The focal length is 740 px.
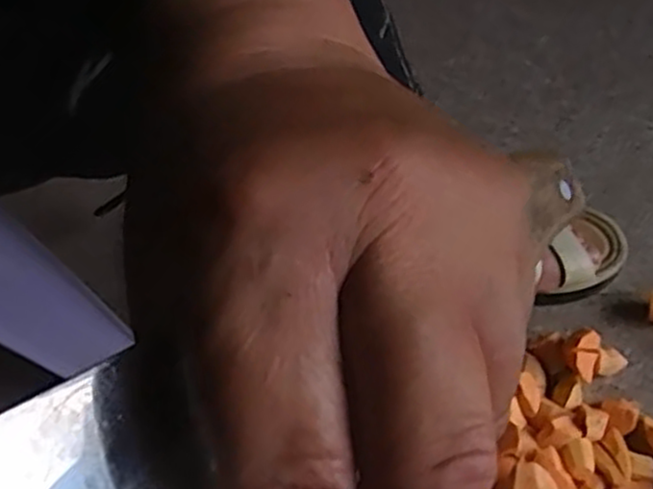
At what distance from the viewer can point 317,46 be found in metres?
0.166

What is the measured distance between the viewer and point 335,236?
0.355 feet

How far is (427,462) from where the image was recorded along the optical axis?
0.341 feet

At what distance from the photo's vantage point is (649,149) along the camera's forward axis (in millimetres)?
748

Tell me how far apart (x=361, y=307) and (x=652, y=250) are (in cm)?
65.2

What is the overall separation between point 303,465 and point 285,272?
0.026 m

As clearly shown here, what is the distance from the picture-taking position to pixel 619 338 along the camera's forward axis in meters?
0.645

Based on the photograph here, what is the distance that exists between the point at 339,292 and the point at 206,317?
18mm

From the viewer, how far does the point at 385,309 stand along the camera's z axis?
0.107 m

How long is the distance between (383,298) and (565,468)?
0.512 metres

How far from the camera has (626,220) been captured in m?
0.710

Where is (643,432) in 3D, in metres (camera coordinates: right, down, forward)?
(0.256, 0.150, 0.587)

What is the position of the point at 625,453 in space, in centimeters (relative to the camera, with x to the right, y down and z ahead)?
(23.5, 16.2, 57.4)

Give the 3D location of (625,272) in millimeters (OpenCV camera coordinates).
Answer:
(281, 26, 670)

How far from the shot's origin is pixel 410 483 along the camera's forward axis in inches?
4.12

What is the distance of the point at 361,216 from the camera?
0.110m
